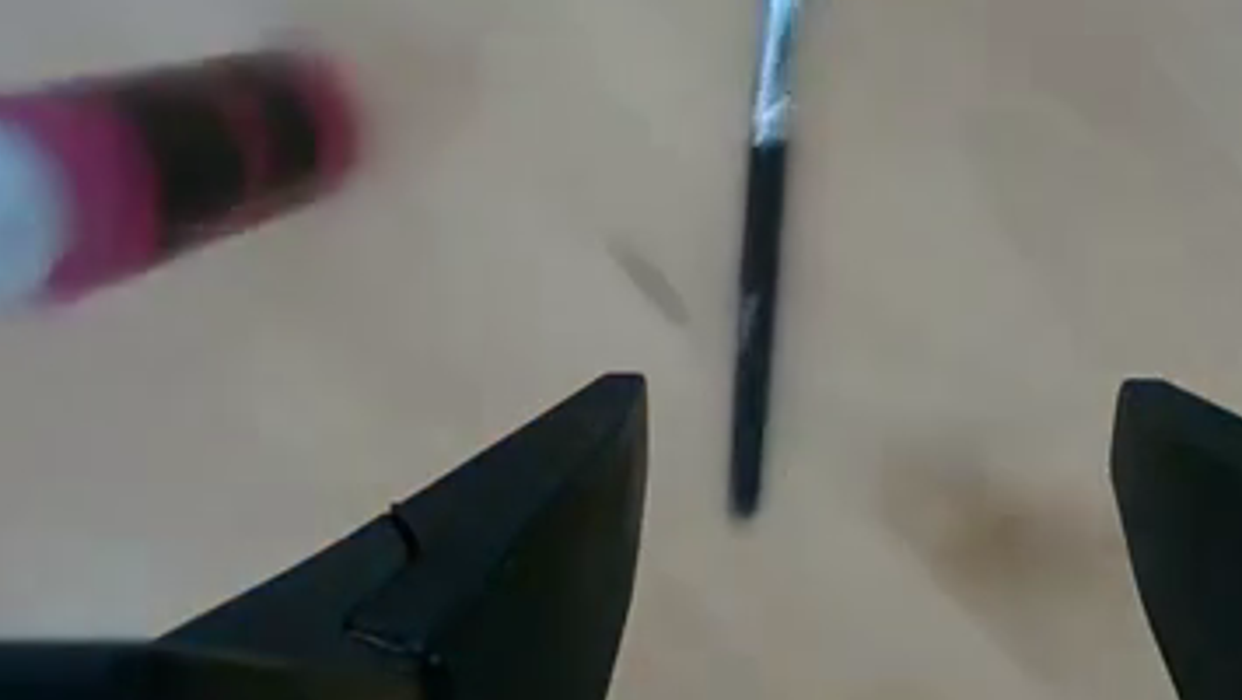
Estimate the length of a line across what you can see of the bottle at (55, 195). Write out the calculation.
Actual size ≈ 3.1 cm
Edge pixels: (26, 93), (83, 292)
Apparent size = √((83 − 26)² + (292 − 93)²) = 207 px
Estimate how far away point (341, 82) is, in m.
0.236
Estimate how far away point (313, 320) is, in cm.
25.1
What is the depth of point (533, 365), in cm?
24.5
